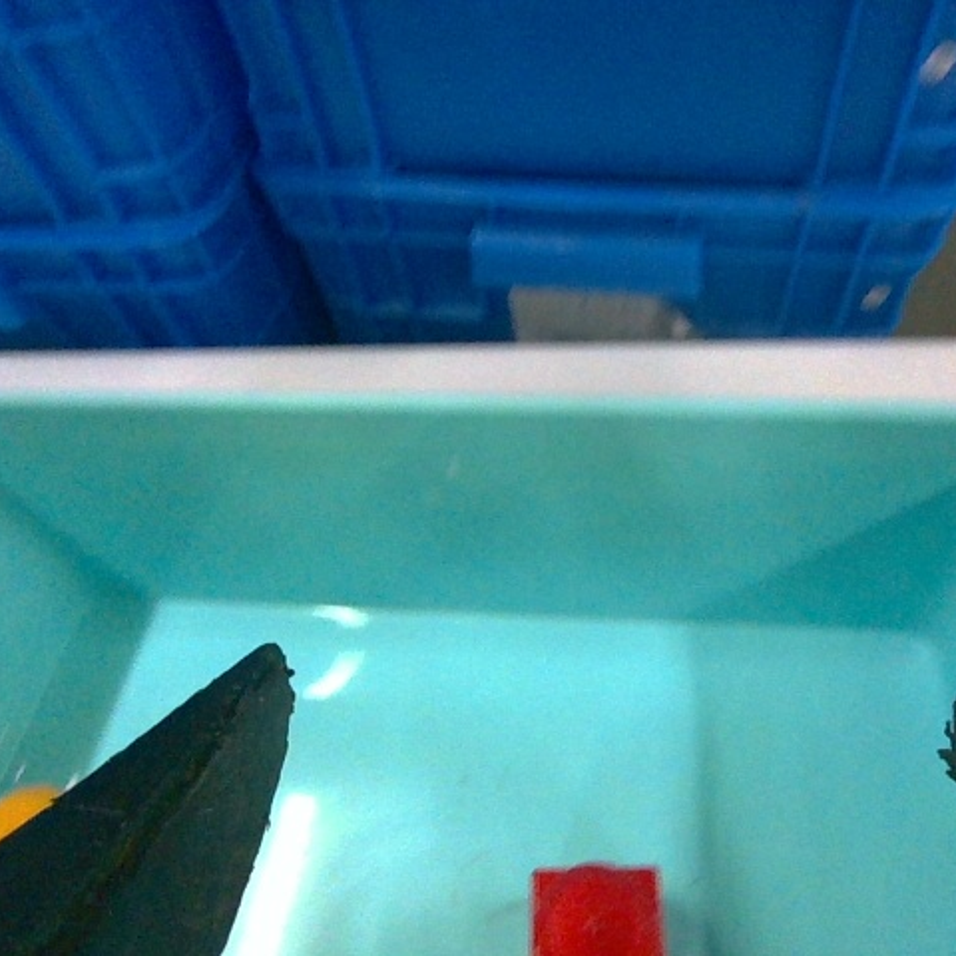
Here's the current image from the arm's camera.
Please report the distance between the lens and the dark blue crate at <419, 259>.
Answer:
About 38.6cm.
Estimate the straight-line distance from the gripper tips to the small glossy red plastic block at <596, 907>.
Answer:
About 11.5cm.
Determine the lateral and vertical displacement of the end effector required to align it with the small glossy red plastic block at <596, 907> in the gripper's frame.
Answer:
0.1cm to the right, 10.8cm down.
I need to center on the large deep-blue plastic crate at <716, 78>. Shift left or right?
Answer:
Right.
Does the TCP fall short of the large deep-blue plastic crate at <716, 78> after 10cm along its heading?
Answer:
Yes.
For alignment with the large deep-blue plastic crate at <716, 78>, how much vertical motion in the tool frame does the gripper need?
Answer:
5.7cm up.
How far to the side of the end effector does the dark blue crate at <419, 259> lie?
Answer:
7.8cm to the left.
